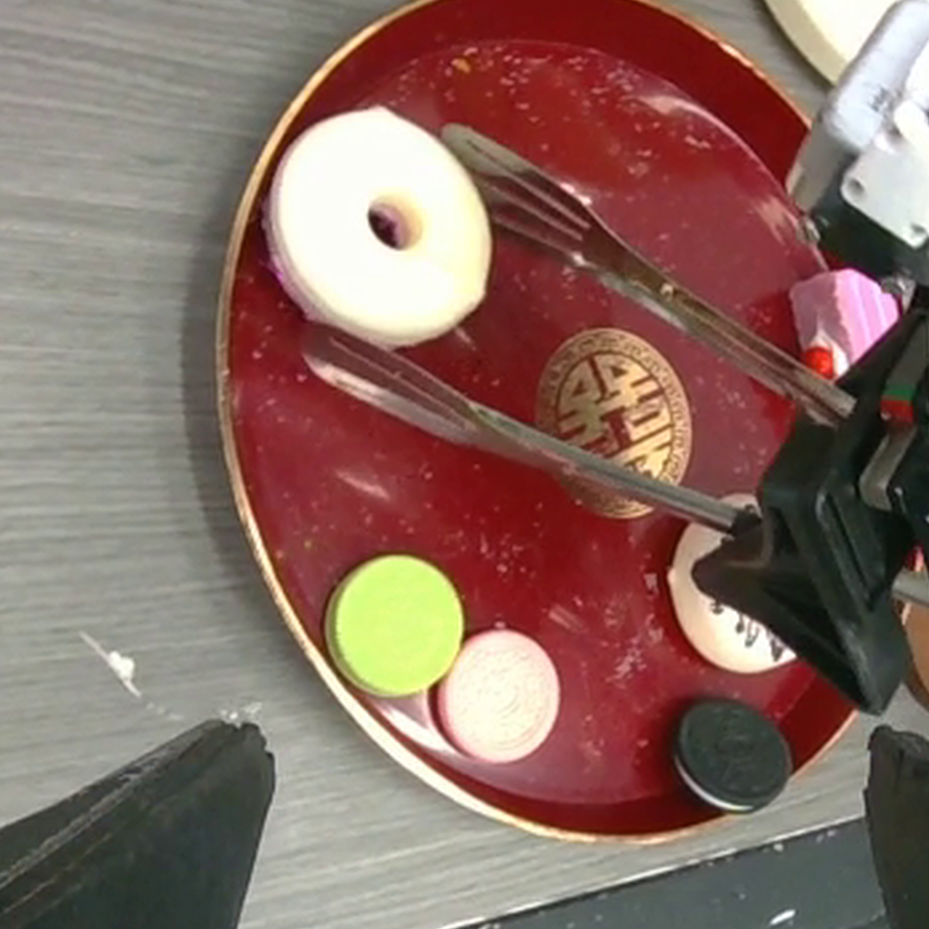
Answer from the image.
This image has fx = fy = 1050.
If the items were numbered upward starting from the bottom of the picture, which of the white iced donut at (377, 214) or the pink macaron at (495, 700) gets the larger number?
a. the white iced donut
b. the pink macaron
a
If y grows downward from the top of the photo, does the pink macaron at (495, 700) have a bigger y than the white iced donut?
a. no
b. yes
b
